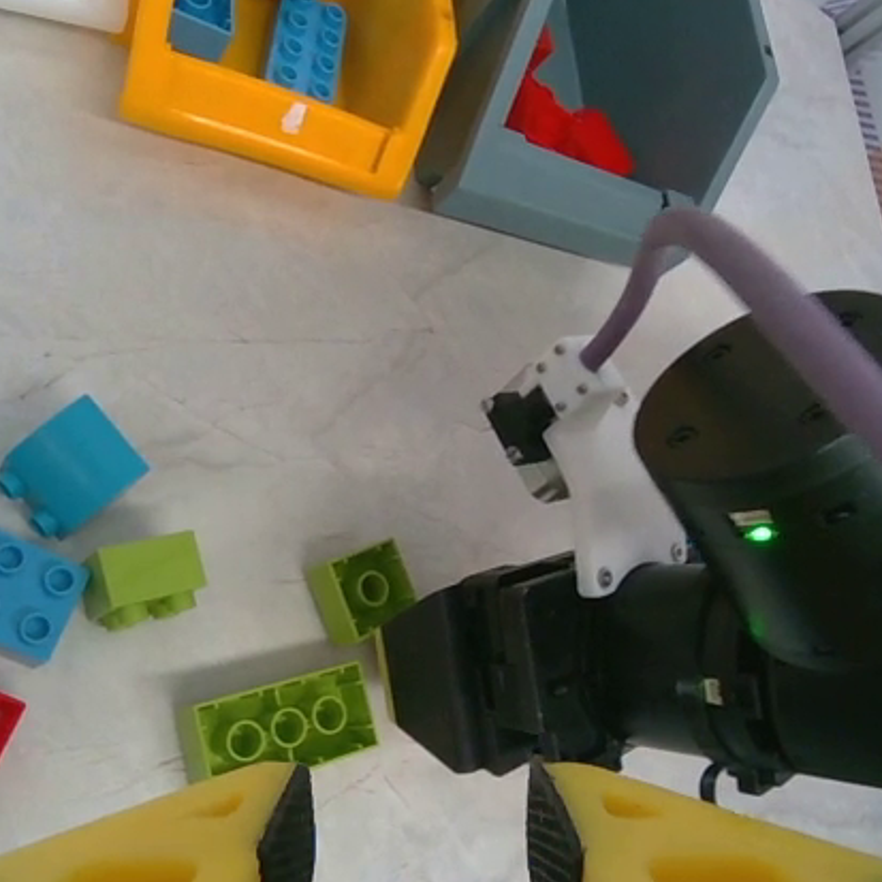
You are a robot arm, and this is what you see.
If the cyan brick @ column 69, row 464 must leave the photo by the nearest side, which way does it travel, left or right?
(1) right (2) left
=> 2
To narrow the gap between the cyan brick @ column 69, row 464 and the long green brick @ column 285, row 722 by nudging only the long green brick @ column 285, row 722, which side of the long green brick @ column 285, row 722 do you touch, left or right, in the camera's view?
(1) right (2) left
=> 1
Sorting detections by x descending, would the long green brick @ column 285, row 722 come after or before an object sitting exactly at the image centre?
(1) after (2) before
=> 1
